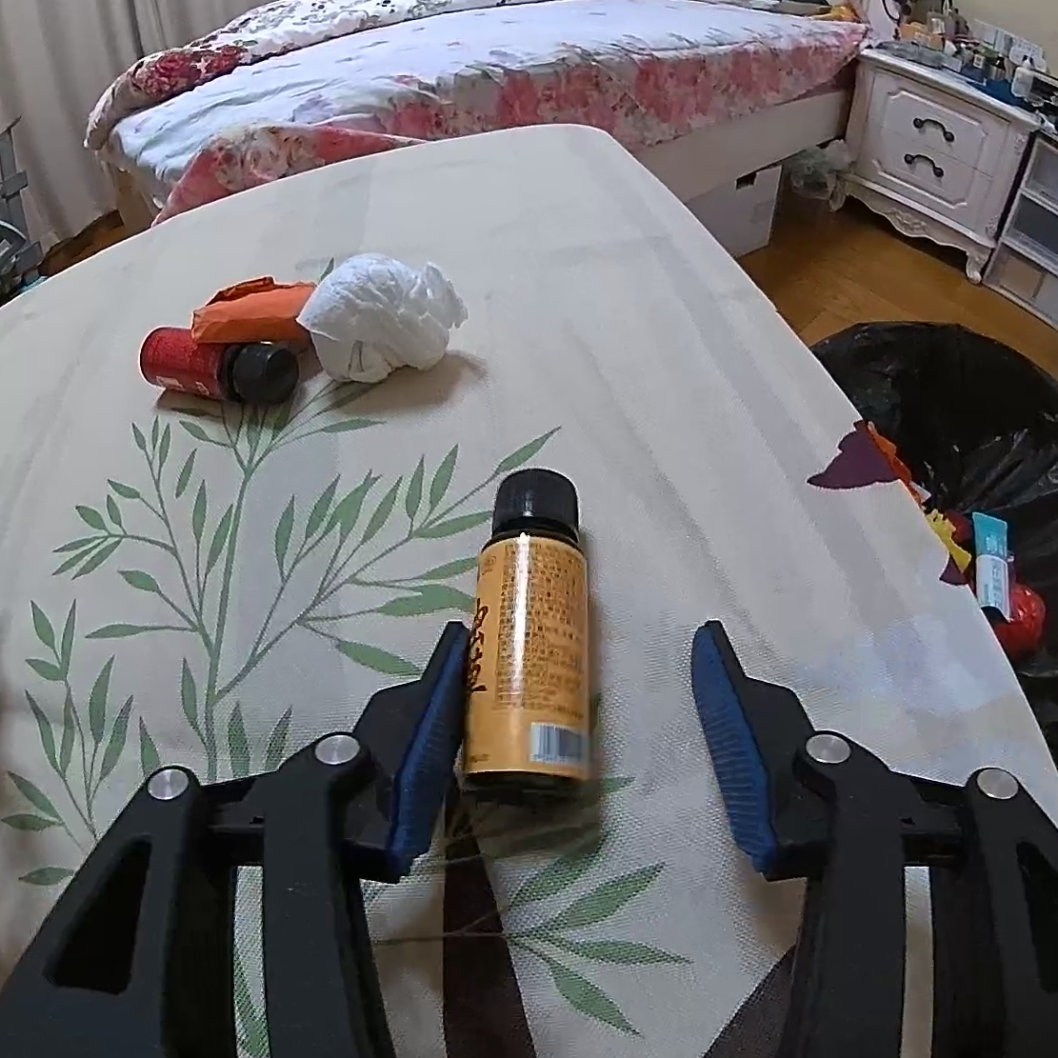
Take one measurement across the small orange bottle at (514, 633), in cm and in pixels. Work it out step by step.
Actual size ≈ 2.4 cm
Endpoints: (471, 632), (593, 637)
Apparent size = √((593 − 471)² + (637 − 632)²) = 122 px
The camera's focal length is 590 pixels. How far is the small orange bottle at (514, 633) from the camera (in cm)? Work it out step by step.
Depth = focal length × actual size ÷ apparent size = 590 × 2.4 ÷ 122 = 11.6 cm
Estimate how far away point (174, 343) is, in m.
0.168
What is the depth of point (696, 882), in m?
0.096
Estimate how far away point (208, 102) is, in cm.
61.7
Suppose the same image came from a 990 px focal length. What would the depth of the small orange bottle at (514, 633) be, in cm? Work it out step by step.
Depth = focal length × actual size ÷ apparent size = 990 × 2.4 ÷ 122 = 19.5 cm
